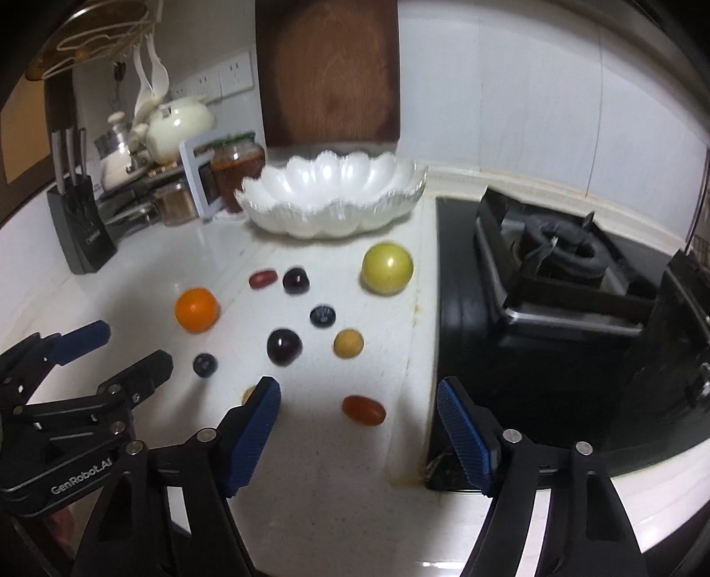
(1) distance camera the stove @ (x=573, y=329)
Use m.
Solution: 0.201 m
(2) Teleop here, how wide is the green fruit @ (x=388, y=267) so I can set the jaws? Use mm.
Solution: 46 mm
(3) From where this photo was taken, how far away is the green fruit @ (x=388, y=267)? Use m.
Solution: 0.237 m
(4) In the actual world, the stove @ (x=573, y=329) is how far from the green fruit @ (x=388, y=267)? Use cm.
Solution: 19.0 cm
